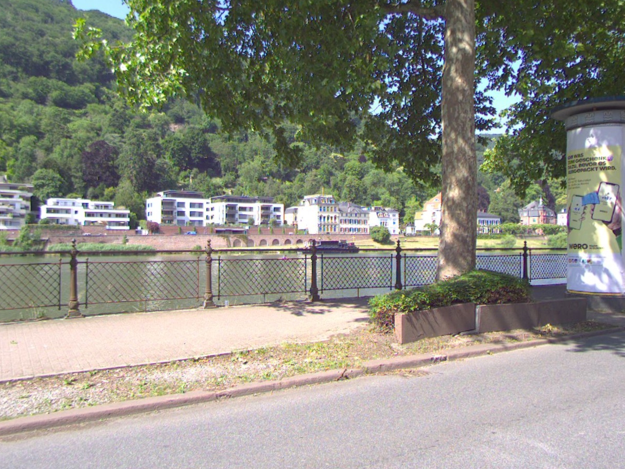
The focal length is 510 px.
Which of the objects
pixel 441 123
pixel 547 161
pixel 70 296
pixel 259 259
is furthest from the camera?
pixel 547 161

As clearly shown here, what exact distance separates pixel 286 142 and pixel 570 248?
6597mm

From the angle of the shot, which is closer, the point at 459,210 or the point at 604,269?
the point at 459,210

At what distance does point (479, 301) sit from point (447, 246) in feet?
4.12

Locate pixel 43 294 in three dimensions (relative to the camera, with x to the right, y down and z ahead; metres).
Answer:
(-4.55, 0.98, 8.44)

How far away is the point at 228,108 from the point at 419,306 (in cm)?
503

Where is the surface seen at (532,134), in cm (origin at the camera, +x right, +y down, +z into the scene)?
(824, -361, 1977)

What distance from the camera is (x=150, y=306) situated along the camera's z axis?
9.46m

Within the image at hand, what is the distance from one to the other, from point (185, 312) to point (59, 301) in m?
2.11

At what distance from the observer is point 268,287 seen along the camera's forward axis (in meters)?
10.8

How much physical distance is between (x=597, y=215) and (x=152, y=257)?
30.1 ft

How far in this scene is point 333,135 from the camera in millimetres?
16768

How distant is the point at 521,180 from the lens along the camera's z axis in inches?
932

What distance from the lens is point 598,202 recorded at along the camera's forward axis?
1114 cm

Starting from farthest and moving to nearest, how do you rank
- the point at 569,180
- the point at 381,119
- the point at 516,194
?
1. the point at 516,194
2. the point at 381,119
3. the point at 569,180

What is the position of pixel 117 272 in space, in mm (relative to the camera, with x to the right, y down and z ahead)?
(-3500, 659, 9014)

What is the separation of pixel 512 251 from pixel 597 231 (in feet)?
14.2

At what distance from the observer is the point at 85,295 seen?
8962 millimetres

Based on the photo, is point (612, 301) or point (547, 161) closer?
point (612, 301)

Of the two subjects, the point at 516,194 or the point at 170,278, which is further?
the point at 516,194

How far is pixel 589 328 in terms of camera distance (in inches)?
352

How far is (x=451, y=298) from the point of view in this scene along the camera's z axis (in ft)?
26.1

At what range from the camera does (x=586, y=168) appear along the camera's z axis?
36.9 ft
